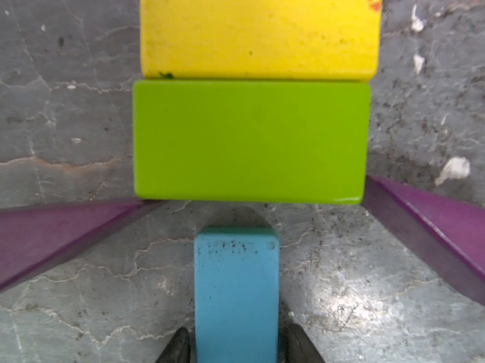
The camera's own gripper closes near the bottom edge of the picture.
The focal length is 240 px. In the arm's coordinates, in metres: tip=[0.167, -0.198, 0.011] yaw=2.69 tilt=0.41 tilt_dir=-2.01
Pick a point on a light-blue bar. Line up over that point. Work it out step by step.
Light-blue bar: at (236, 277)
Where the gripper would land: (237, 343)
Error right in the image ≈ 0.000 m
Error up in the image ≈ 0.029 m
Image right, in the arm's axes = (cos(yaw), sin(yaw)) = (cos(2.69), sin(2.69)) = (-0.900, 0.436)
Image up, in the arm's axes = (-sin(yaw), cos(yaw)) = (-0.436, -0.900)
Move = error right × image right + error up × image up = 0.000 × (-0.900, 0.436) + 0.029 × (-0.436, -0.900) = (-0.013, -0.026) m
Goal = tip + move = (0.167, -0.198) + (-0.013, -0.026) = (0.154, -0.224) m
Distance to move = √((-0.013)² + (-0.026)²) = 0.029 m
Lined up to begin with (within 0.02 m)? 0.029 ≥ 0.02, so no
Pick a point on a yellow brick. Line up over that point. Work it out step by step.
Yellow brick: at (259, 38)
Where the gripper would land: (237, 343)
Error right in the image ≈ 0.006 m
Error up in the image ≈ 0.091 m
Image right, in the arm's axes = (cos(yaw), sin(yaw)) = (cos(2.69), sin(2.69)) = (-0.900, 0.436)
Image up, in the arm's axes = (-sin(yaw), cos(yaw)) = (-0.436, -0.900)
Move = error right × image right + error up × image up = 0.006 × (-0.900, 0.436) + 0.091 × (-0.436, -0.900) = (-0.045, -0.079) m
Goal = tip + move = (0.167, -0.198) + (-0.045, -0.079) = (0.122, -0.277) m
Distance to move = √((-0.045)² + (-0.079)²) = 0.091 m
Lined up to begin with (within 0.02 m)? 0.091 ≥ 0.02, so no
